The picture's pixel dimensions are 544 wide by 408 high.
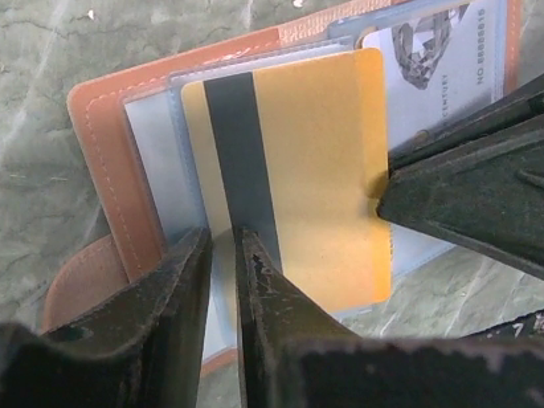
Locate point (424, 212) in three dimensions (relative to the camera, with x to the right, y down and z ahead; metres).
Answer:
(0.041, 0.002, 0.144)

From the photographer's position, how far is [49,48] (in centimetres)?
11.5

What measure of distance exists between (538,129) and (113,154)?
10.7 centimetres

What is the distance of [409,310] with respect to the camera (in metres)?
0.228

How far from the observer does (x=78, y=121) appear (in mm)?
125

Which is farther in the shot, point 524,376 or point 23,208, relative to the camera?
point 23,208

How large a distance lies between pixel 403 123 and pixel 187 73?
0.249 ft

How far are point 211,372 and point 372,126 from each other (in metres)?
0.100

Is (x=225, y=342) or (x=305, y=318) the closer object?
(x=305, y=318)

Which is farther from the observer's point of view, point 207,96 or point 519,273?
point 519,273

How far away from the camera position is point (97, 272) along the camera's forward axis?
0.141 m

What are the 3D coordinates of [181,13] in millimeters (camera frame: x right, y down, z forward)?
(-23, -48, 128)

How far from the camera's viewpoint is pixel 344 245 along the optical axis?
163 mm

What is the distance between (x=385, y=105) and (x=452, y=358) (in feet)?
0.456

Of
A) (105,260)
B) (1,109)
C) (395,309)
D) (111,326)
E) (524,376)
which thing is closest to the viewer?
(524,376)

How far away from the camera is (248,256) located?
0.387ft

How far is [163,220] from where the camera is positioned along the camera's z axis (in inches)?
5.64

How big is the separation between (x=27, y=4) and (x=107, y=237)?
6.2cm

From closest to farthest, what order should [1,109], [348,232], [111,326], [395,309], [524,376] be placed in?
[524,376] → [111,326] → [1,109] → [348,232] → [395,309]

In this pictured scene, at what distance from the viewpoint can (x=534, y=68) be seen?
211 mm

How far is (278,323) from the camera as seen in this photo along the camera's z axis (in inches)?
3.23

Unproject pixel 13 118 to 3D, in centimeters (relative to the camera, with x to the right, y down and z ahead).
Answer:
(-6.1, -2.0, 11.7)
